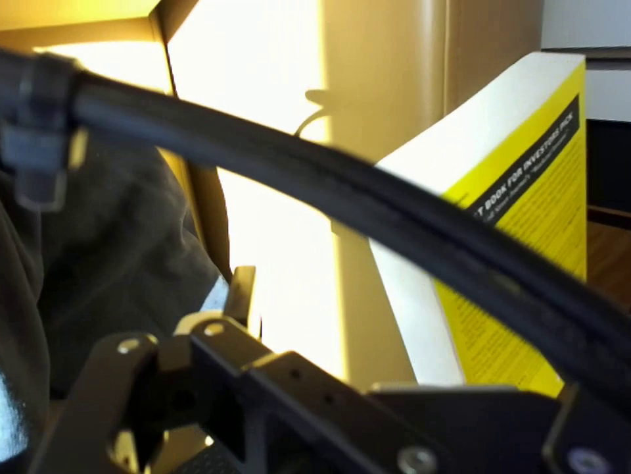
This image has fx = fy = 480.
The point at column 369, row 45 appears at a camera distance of 0.25 meters.
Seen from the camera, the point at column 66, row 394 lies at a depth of 0.34 meters.
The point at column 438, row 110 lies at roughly 0.23 meters from the camera.
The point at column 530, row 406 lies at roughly 0.09 meters from the camera.
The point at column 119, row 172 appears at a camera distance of 0.35 meters.
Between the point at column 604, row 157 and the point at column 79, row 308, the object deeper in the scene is the point at column 604, row 157.
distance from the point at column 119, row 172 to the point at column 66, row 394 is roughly 0.16 meters
